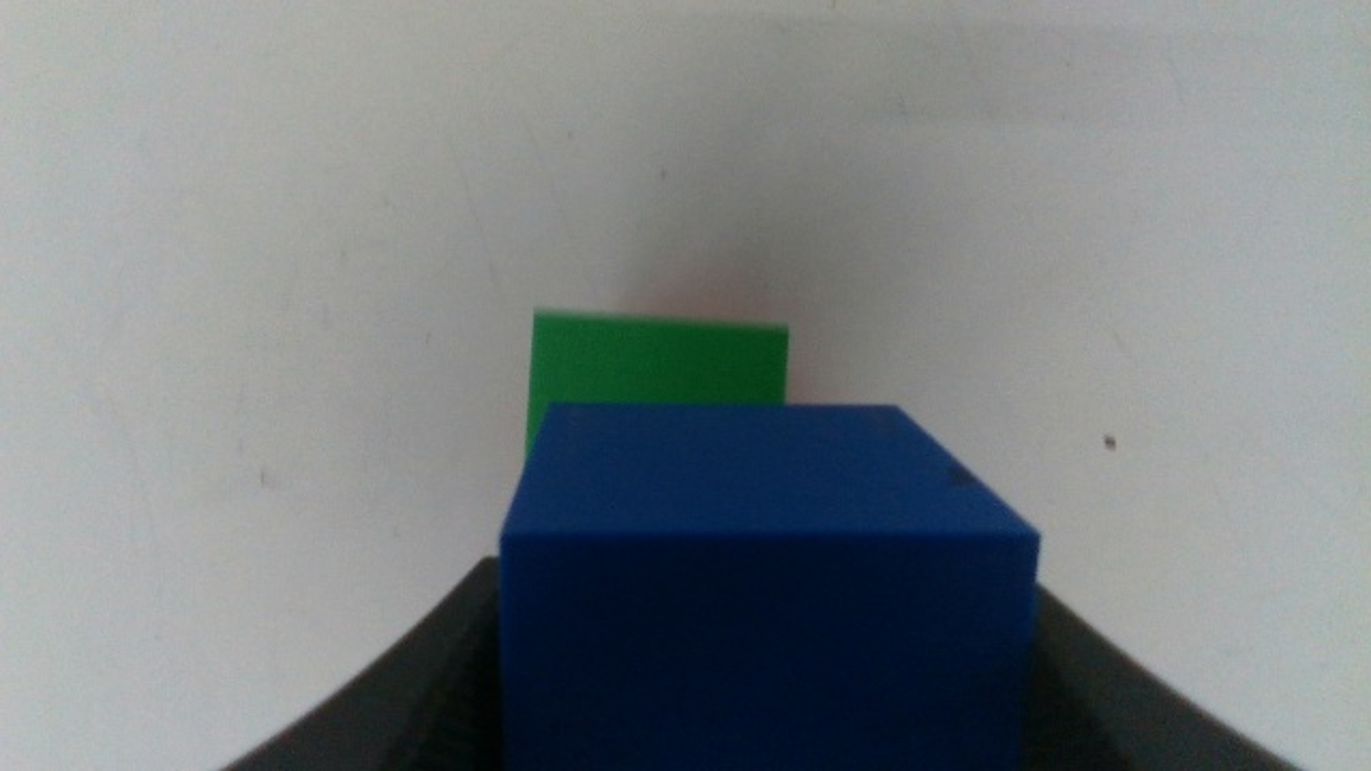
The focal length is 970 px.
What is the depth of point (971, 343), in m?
0.280
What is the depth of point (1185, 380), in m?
0.280
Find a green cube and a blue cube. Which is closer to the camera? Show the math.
Green cube: at (611, 360), depth ~ 20.0 cm
Blue cube: at (767, 566), depth ~ 9.7 cm
Comparison: 9.7 < 20.0
Answer: blue cube
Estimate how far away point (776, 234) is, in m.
0.282
